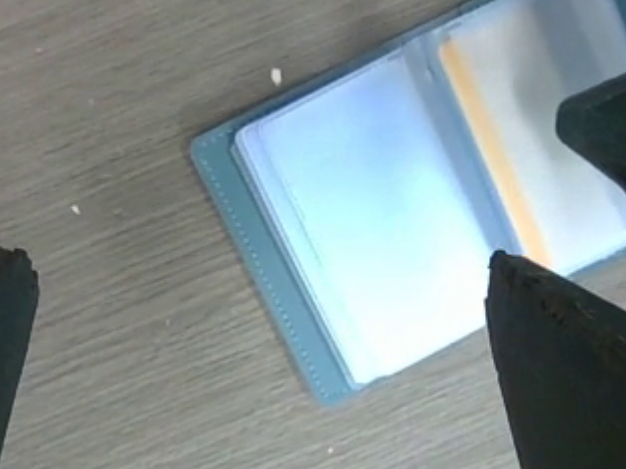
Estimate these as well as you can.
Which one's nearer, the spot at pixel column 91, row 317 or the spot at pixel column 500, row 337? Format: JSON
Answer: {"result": "spot at pixel column 500, row 337"}
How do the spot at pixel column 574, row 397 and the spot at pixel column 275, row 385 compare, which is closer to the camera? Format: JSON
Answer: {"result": "spot at pixel column 574, row 397"}
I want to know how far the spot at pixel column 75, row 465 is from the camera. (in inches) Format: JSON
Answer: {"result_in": 10.9}
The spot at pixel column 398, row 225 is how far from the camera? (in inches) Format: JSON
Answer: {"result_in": 10.3}
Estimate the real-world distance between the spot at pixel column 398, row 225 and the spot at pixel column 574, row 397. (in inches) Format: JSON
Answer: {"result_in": 6.0}
